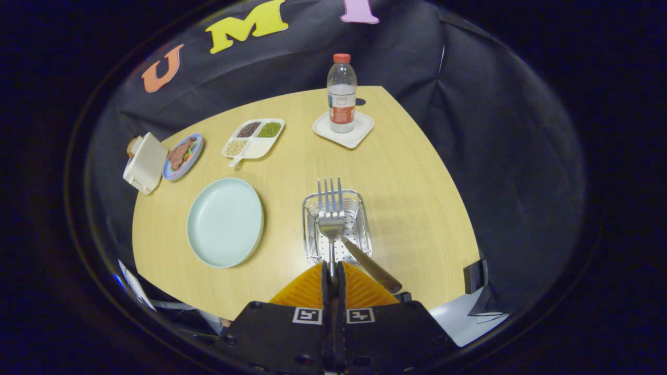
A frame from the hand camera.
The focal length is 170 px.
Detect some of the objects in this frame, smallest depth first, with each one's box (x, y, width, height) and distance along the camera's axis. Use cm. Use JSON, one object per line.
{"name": "metal wire basket", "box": [302, 189, 70, 76], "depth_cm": 26.0}
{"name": "plastic bottle", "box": [327, 54, 30, 79], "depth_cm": 27.1}
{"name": "light blue plate", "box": [187, 178, 77, 90], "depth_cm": 29.0}
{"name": "white divided tray", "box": [223, 118, 62, 49], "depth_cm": 38.2}
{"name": "white square plate", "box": [313, 111, 61, 38], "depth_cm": 42.3}

